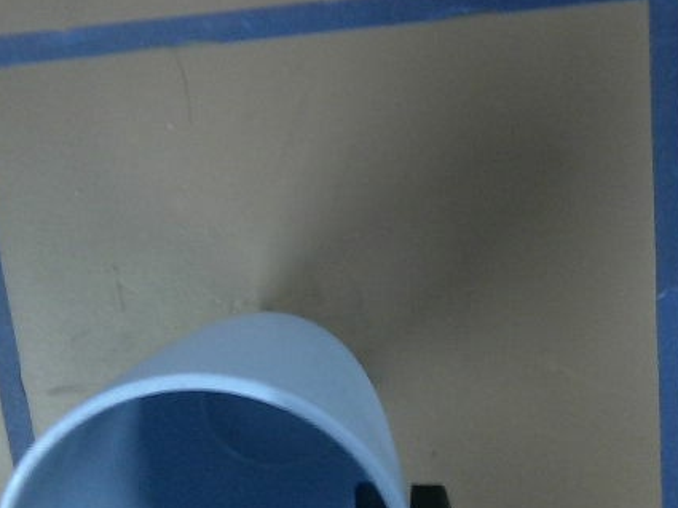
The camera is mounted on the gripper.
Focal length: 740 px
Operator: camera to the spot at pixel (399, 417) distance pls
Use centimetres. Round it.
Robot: 26 cm
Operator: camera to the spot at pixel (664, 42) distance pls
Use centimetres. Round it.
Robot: 24 cm
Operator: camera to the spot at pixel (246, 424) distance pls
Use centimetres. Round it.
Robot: 25 cm
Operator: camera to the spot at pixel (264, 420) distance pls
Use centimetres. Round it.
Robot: 25 cm
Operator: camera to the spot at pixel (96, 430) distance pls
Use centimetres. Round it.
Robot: 18 cm
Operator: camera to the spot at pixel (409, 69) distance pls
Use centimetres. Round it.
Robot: 24 cm
